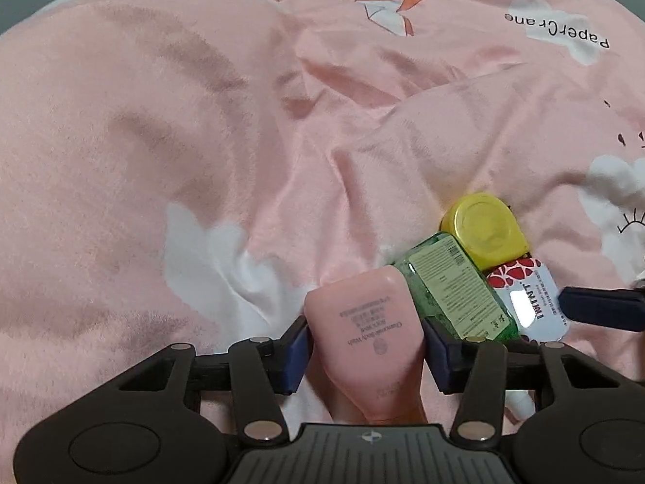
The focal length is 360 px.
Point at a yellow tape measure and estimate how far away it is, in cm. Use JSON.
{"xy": [486, 229], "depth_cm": 22.2}
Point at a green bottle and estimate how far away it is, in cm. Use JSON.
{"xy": [457, 292], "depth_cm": 17.8}
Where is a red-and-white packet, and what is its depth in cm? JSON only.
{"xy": [529, 297], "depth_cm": 20.9}
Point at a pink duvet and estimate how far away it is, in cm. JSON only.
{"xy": [185, 147], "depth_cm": 13.9}
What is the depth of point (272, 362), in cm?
10.2
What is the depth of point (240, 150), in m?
0.172
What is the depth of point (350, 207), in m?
0.211
